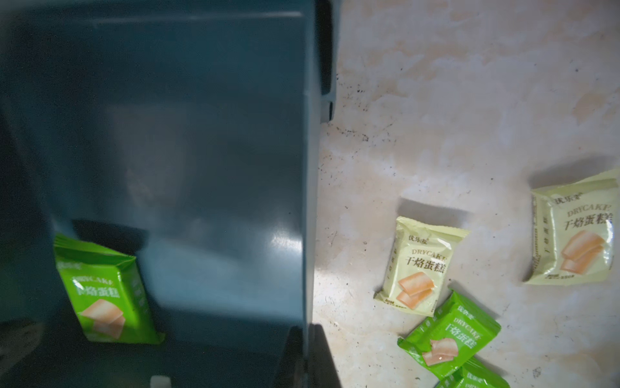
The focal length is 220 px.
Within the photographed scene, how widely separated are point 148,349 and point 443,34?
1.070 feet

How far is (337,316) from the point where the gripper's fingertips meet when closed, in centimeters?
14.1

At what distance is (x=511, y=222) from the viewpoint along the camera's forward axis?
180 mm

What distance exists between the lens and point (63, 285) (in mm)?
175

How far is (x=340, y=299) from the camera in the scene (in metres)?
0.216

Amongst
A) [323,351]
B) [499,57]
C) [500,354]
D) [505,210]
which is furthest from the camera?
[500,354]

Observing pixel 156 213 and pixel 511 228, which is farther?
pixel 511 228

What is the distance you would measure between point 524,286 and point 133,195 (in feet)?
1.068

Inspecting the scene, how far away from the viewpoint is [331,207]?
7.79 inches

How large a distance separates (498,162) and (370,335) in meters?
0.185

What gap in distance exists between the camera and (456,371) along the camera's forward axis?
20.6 cm

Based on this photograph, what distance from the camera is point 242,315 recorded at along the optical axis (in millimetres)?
179

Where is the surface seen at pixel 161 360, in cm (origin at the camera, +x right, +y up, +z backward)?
(-11.6, -11.8, -17.4)

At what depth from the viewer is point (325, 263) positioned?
0.691 ft

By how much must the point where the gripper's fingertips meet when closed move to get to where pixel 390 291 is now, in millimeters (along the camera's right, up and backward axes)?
(70, -23, -97)

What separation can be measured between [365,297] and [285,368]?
0.164 m

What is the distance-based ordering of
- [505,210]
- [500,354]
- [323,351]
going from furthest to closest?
1. [500,354]
2. [505,210]
3. [323,351]

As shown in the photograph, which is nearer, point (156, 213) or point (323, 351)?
point (323, 351)

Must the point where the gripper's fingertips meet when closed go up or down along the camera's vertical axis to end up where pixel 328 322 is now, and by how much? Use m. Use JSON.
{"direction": "down", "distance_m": 0.064}

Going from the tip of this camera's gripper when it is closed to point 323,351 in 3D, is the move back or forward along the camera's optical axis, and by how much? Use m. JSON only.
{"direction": "back", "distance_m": 0.020}

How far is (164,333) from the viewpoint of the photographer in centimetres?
19.1

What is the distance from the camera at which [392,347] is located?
220 mm

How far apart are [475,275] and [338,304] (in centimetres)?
12.6

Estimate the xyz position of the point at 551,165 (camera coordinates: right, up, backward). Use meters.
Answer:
(0.189, 0.026, -0.166)

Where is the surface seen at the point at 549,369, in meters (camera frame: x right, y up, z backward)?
(0.227, -0.145, -0.202)

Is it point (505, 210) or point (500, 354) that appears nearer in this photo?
point (505, 210)

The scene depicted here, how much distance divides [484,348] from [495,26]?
255mm
